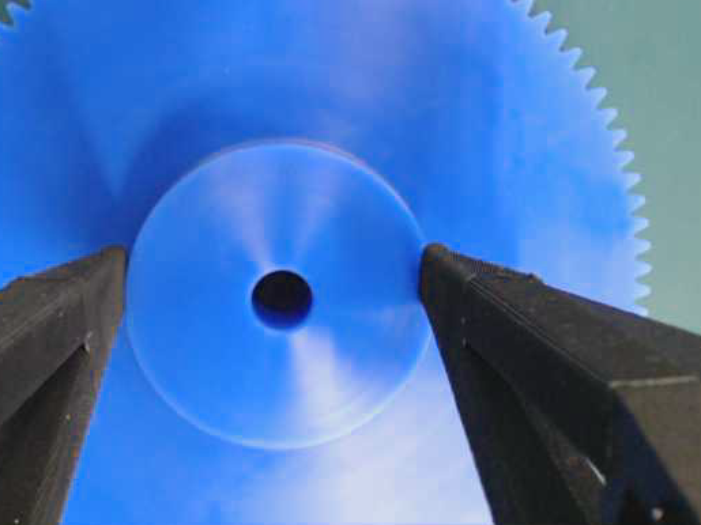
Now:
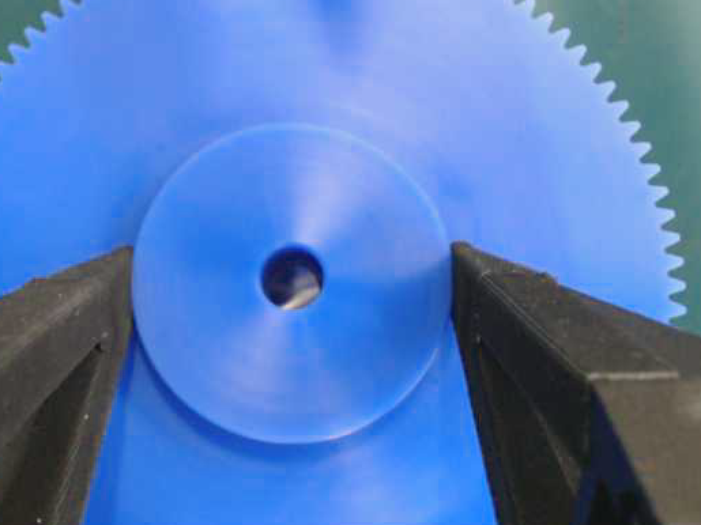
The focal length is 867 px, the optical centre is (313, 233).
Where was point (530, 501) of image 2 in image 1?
on the gripper
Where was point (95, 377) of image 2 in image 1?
on the gripper
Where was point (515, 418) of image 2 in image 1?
on the gripper
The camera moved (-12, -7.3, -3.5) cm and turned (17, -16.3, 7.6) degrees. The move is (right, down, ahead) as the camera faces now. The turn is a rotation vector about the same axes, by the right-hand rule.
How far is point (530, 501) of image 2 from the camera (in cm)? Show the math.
Match in image 1: it moves with the camera, so can't triangulate
Estimated depth ≈ 11.9 cm
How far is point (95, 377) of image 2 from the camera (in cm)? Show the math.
Match in image 1: it moves with the camera, so can't triangulate
Estimated depth ≈ 13.5 cm
